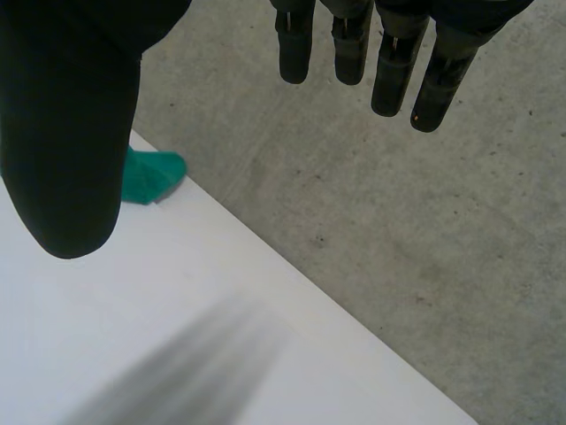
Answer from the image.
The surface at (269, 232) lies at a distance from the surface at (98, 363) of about 427 mm.
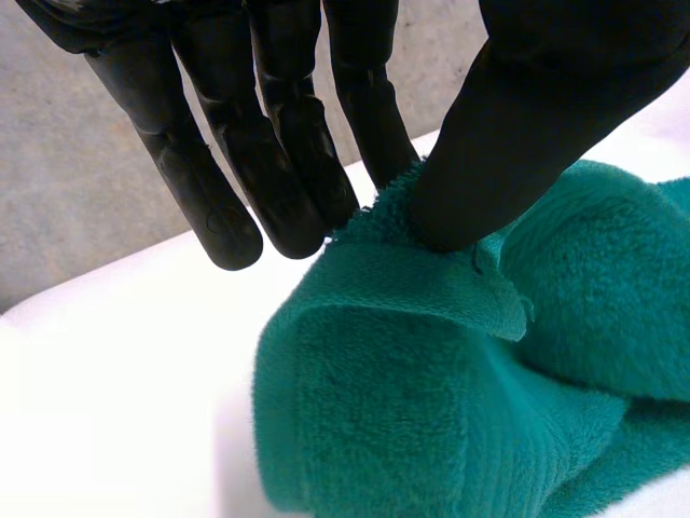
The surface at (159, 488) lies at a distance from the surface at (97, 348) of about 216 mm.
